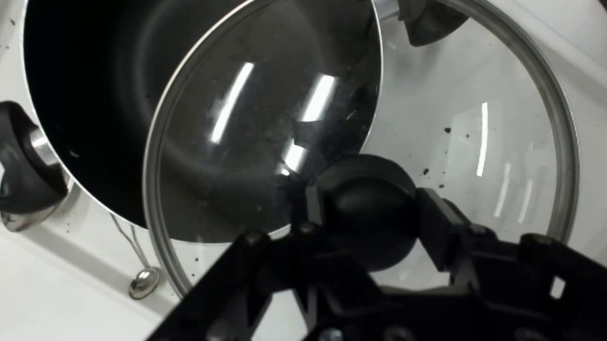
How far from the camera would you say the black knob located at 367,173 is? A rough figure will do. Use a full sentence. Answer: From the lens, the black knob located at 367,173 is about 0.16 meters away.
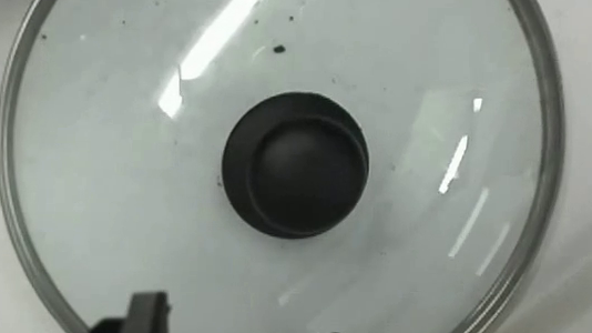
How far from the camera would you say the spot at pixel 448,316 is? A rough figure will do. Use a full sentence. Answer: From the lens, the spot at pixel 448,316 is about 0.39 meters away.
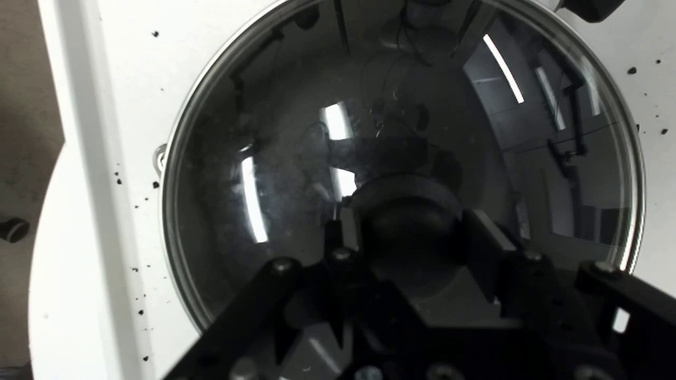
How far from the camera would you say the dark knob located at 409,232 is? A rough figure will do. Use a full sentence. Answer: From the lens, the dark knob located at 409,232 is about 0.15 meters away.
